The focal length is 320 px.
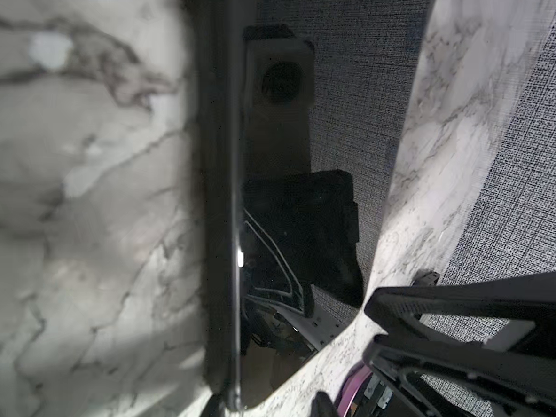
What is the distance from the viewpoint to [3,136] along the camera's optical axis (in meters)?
0.040

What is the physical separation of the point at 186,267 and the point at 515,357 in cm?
10.6

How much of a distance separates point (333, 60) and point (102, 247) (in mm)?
67

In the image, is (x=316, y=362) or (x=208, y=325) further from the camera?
(x=316, y=362)

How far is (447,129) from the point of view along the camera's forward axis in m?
0.217

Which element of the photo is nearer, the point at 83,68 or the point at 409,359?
the point at 83,68

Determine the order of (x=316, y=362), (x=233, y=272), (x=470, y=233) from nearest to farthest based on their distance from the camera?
1. (x=233, y=272)
2. (x=316, y=362)
3. (x=470, y=233)

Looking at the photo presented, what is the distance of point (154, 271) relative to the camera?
0.218ft

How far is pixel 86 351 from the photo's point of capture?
0.194 feet

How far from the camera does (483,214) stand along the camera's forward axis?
24.07 inches

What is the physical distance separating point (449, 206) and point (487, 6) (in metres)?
0.196

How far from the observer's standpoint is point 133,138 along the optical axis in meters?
0.054

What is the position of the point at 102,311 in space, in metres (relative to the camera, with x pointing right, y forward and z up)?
(-0.034, 0.059, -0.019)

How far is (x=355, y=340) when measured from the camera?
23.1cm

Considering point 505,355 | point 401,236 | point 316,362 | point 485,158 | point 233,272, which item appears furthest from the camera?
point 485,158

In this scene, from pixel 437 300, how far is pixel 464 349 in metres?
0.022

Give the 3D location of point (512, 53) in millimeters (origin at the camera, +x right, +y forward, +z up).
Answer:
(207, 298, 127)

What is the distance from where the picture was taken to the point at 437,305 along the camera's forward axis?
0.125m

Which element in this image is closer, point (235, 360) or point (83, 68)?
point (83, 68)

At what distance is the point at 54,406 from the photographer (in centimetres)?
5.8

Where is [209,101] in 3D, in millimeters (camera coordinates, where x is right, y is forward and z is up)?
(-14, 63, 19)

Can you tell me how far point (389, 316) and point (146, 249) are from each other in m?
0.110
